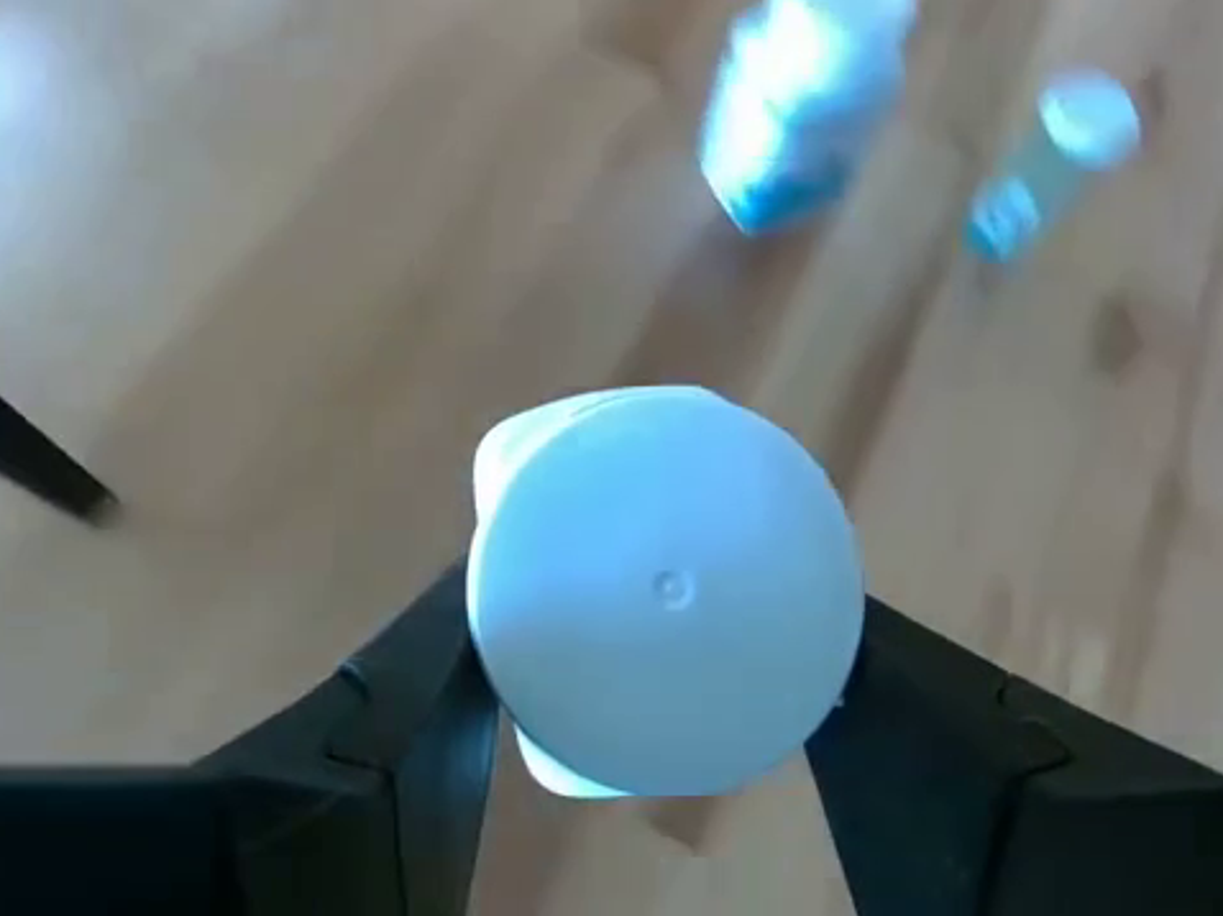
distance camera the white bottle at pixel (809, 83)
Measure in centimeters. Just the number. 24.1
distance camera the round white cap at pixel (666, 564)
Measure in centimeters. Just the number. 8.0
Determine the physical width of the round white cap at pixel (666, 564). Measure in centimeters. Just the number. 3.8
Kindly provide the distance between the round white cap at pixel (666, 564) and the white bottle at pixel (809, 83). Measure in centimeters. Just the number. 21.0
